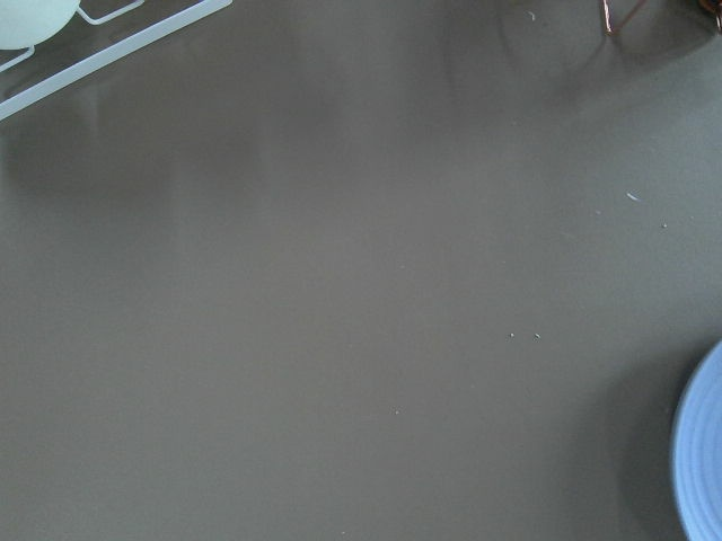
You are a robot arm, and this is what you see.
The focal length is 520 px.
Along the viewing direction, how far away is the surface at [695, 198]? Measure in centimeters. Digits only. 34.6
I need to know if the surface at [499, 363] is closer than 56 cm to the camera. yep
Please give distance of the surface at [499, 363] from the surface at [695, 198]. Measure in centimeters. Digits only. 17.3
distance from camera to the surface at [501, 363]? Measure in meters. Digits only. 0.325
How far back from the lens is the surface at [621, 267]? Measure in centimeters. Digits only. 33.7
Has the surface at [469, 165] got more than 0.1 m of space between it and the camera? yep
